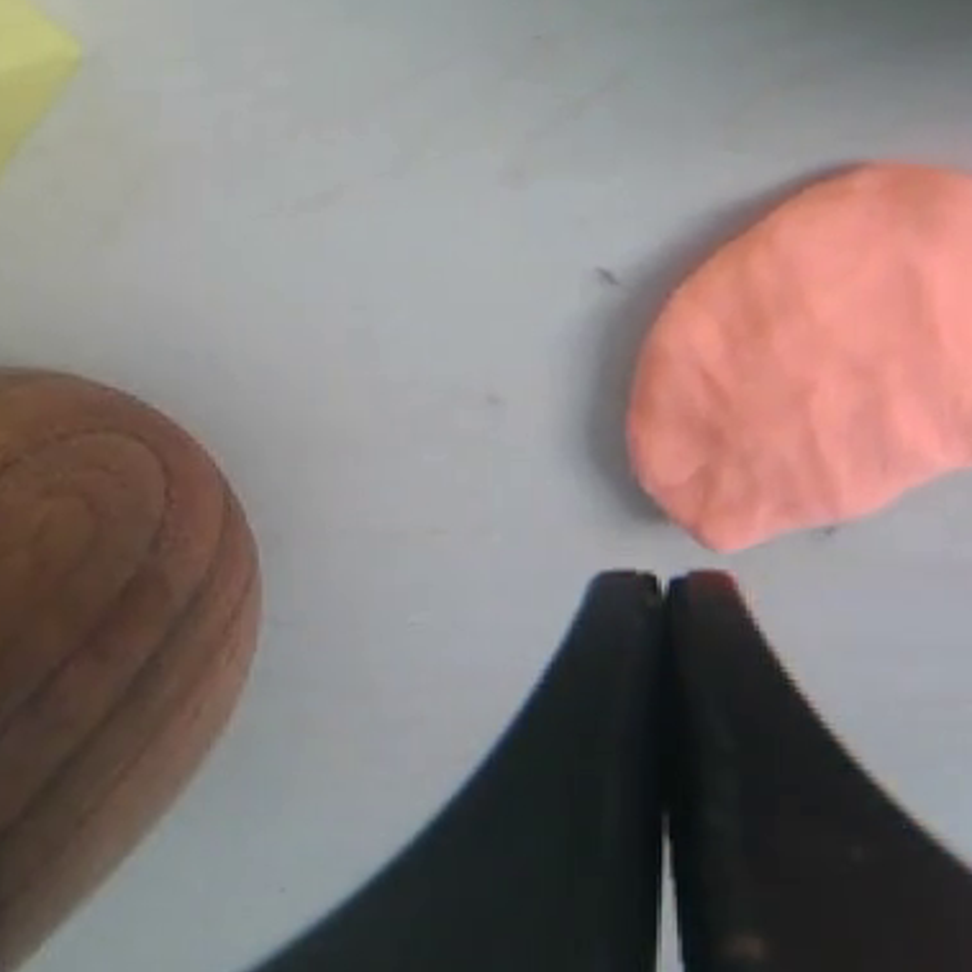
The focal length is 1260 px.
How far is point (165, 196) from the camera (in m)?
0.20
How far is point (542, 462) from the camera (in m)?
0.20
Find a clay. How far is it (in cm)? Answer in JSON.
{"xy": [916, 324], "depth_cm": 17.3}
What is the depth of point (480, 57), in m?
0.18
